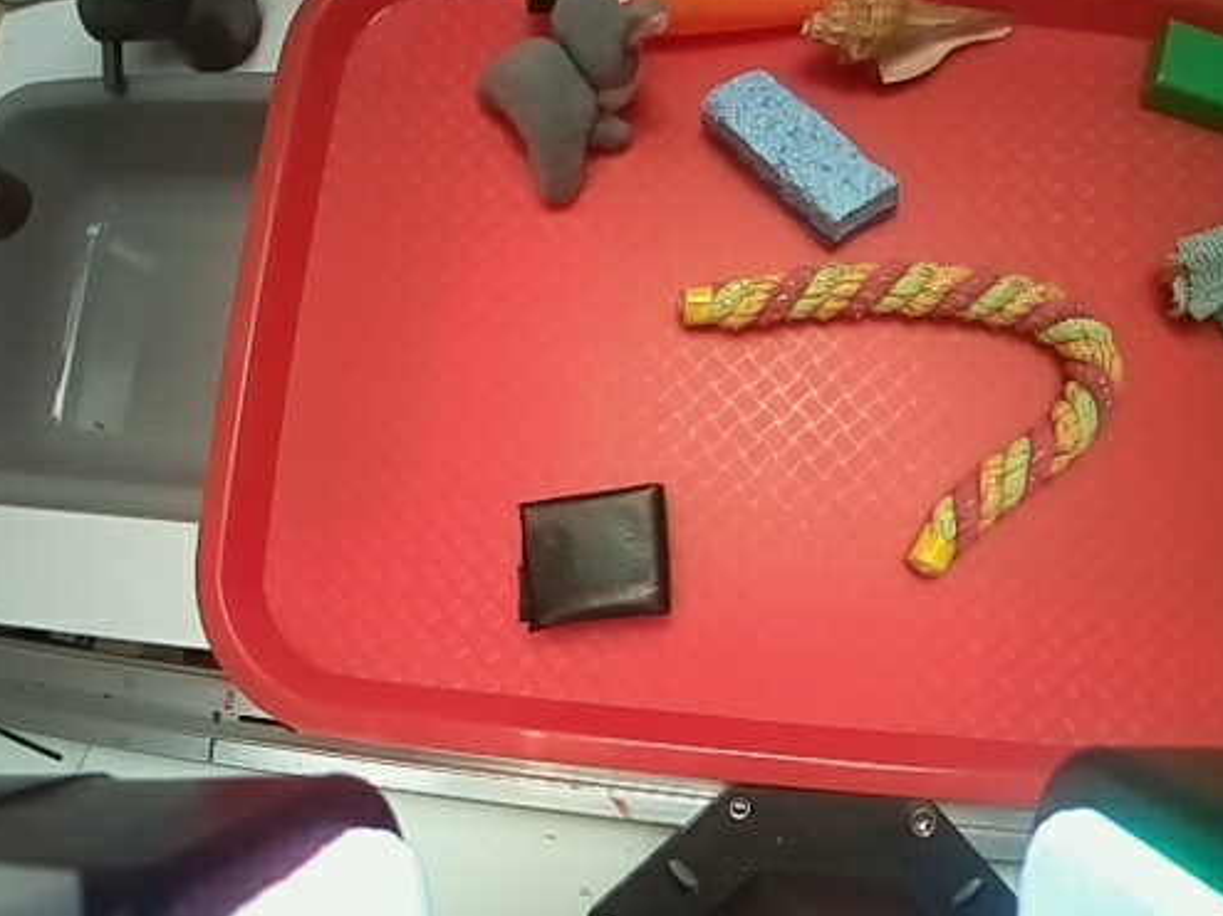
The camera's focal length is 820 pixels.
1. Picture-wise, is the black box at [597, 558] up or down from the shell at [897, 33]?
down
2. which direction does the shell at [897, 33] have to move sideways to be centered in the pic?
left
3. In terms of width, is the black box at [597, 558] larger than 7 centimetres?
no
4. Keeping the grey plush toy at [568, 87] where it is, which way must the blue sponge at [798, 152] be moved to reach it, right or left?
left
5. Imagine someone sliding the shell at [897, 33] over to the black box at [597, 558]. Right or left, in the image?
left
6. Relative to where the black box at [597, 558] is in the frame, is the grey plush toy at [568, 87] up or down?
up
